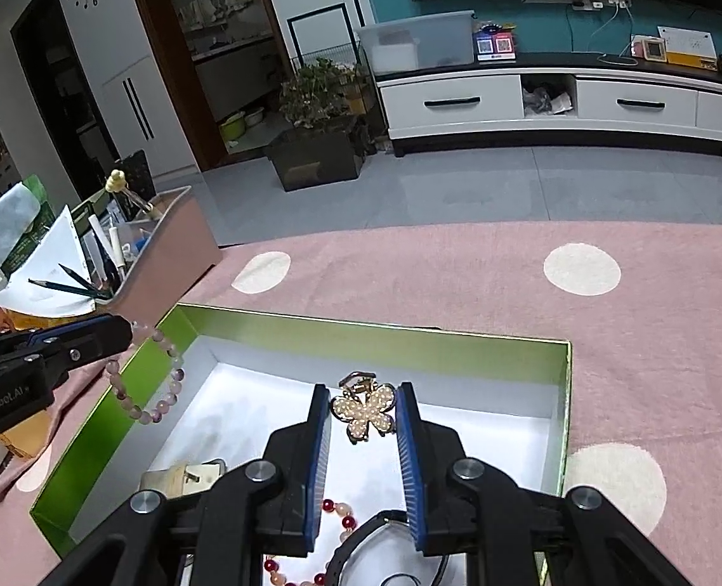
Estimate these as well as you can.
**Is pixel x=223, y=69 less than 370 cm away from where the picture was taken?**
yes

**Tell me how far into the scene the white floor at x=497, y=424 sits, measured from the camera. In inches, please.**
8.6 in

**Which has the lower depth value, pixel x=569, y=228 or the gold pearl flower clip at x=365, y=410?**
the gold pearl flower clip at x=365, y=410

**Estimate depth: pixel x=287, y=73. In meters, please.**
1.831 m

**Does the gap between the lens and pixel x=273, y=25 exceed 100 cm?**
yes

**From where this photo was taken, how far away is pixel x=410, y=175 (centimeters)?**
155.5 cm

